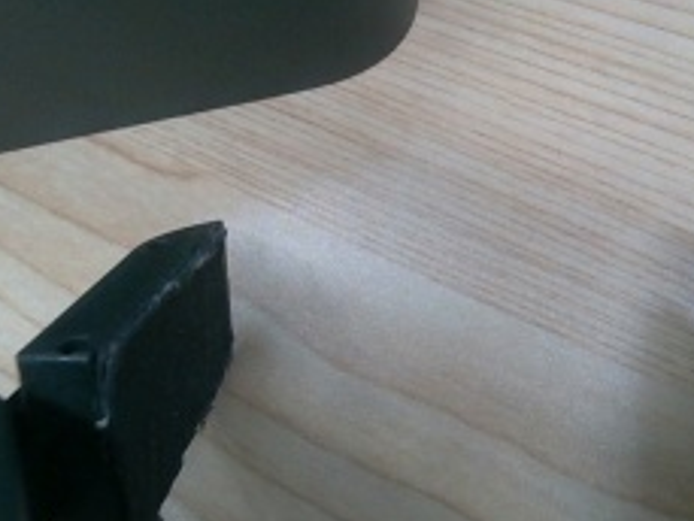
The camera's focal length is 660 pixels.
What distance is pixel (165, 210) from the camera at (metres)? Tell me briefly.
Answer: The camera sees pixel (165, 210) at a depth of 0.119 meters.
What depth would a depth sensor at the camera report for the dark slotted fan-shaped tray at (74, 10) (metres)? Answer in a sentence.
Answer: The camera sees the dark slotted fan-shaped tray at (74, 10) at a depth of 0.100 meters.
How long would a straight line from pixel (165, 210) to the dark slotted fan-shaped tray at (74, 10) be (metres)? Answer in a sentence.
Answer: The direct distance between pixel (165, 210) and the dark slotted fan-shaped tray at (74, 10) works out to 0.035 meters.
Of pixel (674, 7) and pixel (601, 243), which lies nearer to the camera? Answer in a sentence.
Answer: When pixel (674, 7) and pixel (601, 243) are compared by distance to the camera, the closer is pixel (601, 243).
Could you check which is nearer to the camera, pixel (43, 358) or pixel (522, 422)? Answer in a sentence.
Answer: In the comparison between pixel (43, 358) and pixel (522, 422), the closer to the camera is pixel (43, 358).
